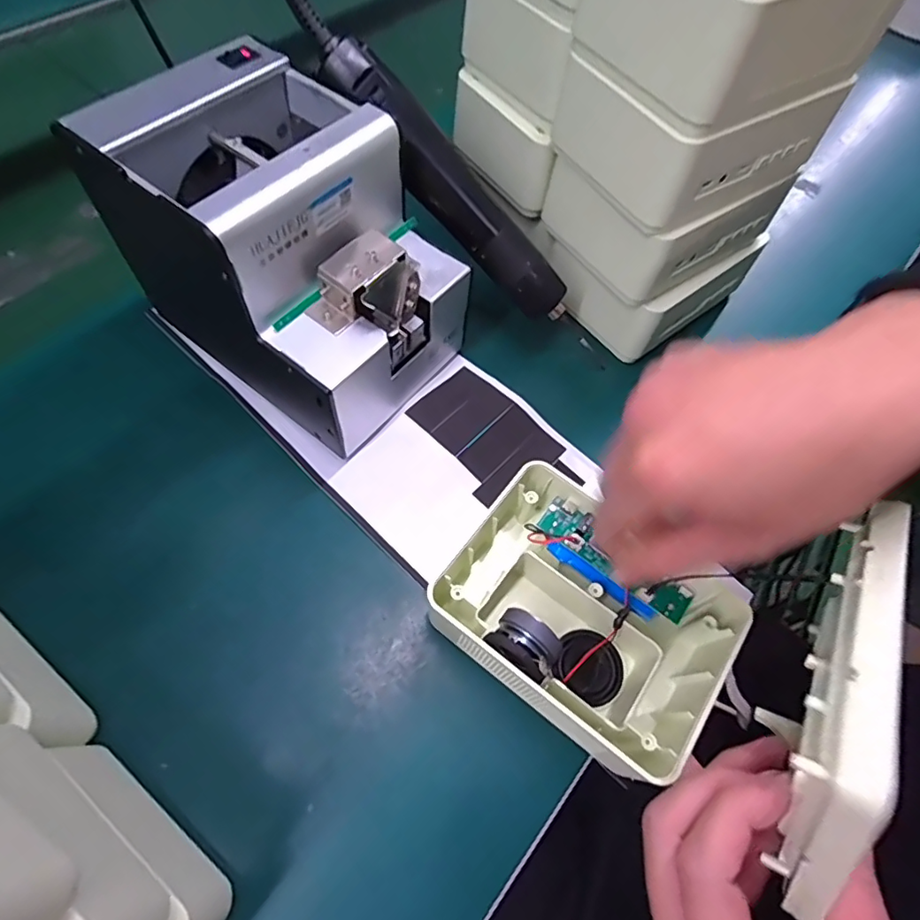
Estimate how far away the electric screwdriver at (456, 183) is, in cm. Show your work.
Edge pixels: (340, 36), (570, 323)
Real size across the view ≈ 23.8 cm
Size in pixels = √((570 - 340)² + (323 - 36)²) = 368 px
Focal length ≈ 540 px
Distance from the camera = focal length · real size / size in pixels = 540 · 23.8 / 368 = 34.9 cm
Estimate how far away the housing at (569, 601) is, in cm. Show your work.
Edge pixels: (452, 559), (708, 718)
Real size across the view ≈ 16.5 cm
Size in pixels = √((708 - 452)² + (718 - 559)²) = 301 px
Distance from the camera = focal length · real size / size in pixels = 540 · 16.5 / 301 = 29.6 cm
